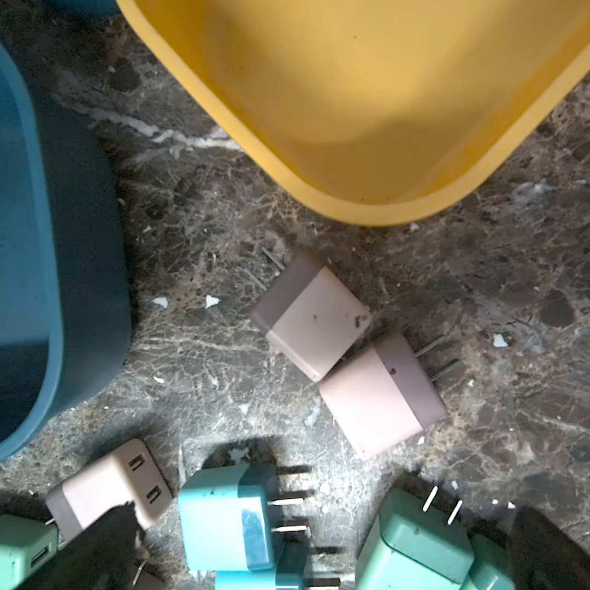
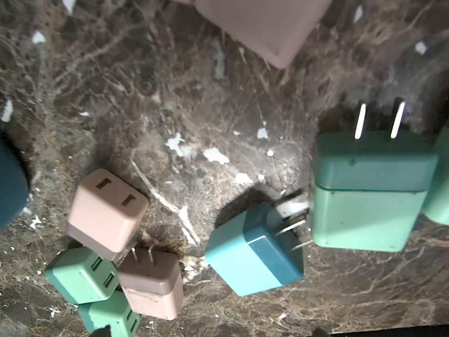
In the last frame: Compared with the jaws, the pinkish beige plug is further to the left in the image.
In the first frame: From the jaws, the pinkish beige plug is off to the right as seen in the photo.
